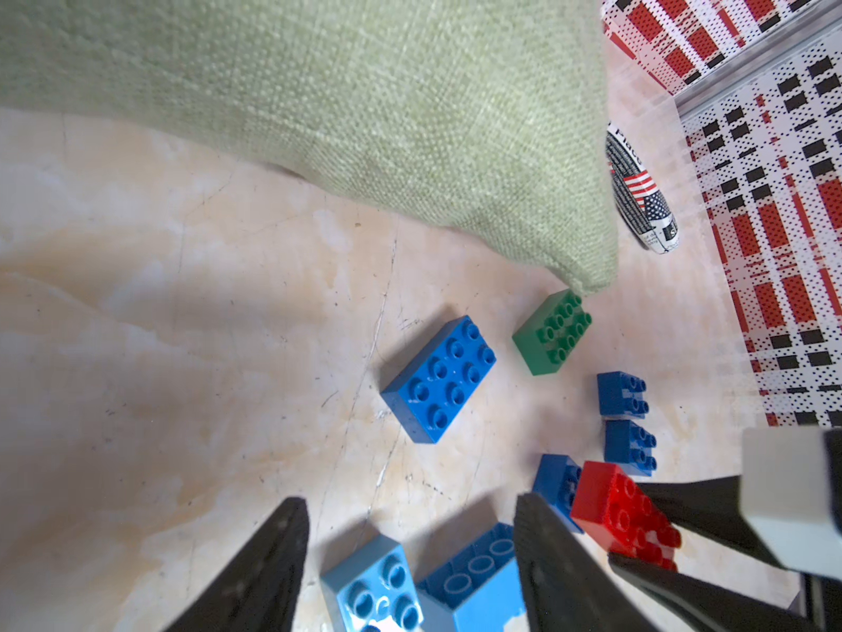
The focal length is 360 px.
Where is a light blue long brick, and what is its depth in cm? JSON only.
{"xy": [474, 575], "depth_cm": 16.8}
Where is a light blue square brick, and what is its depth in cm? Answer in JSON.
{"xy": [374, 585], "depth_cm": 14.2}
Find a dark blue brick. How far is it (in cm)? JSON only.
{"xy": [558, 488], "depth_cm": 21.7}
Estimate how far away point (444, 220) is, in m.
0.142
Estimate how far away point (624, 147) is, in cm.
35.3
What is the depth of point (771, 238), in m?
0.569
